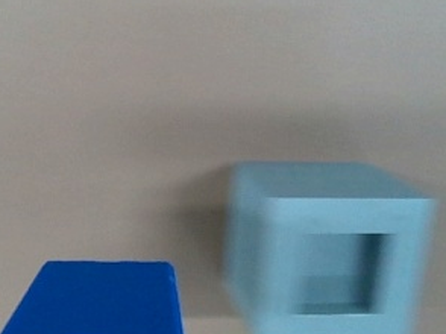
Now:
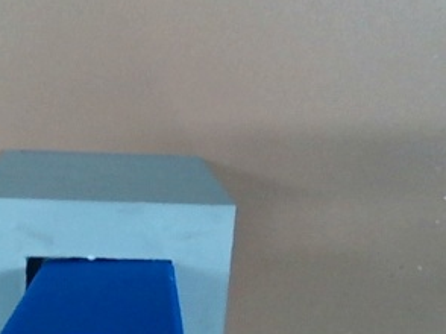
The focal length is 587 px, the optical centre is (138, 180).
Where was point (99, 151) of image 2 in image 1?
[300, 161]
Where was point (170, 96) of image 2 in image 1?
[350, 123]
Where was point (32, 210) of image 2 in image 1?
[314, 205]
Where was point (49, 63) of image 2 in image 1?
[271, 103]
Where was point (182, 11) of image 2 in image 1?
[361, 65]
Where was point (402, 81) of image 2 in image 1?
out of view
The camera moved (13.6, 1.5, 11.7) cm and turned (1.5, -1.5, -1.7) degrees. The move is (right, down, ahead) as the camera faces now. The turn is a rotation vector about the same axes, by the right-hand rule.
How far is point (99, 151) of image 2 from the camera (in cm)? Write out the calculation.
Same point in image 1: (300, 161)
Lens distortion: small
With the camera's turn undone = (300, 161) rotated by (-1.5, 1.5, 1.7) degrees = (317, 181)
Disparity in x = 317 - 99 = 218 px
Pixels from centre = 317 - 138 = 179 px
Depth = (focal length · move right - pixels from centre · move ahead) / disparity = (587 · 13.6 - 179 · 11.7) / 218 = (7983.2 - 2094.3) / 218 = 5888.9 / 218 = 27.0 cm
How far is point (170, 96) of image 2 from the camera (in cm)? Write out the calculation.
Same point in image 1: (350, 123)
Lens distortion: small
With the camera's turn undone = (350, 123) rotated by (-1.5, 1.5, 1.7) degrees = (368, 145)
Disparity in x = 368 - 170 = 198 px
Pixels from centre = 368 - 138 = 230 px
Depth = (focal length · move right - pixels from centre · move ahead) / disparity = (587 · 13.6 - 230 · 11.7) / 198 = (7983.2 - 2691) / 198 = 5292.2 / 198 = 26.7 cm
